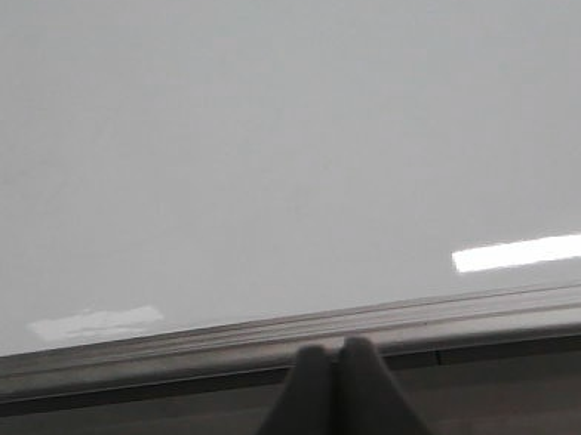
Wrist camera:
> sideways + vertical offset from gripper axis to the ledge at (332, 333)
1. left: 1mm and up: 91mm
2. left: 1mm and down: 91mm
2.
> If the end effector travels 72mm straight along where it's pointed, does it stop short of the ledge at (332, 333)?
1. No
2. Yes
2.
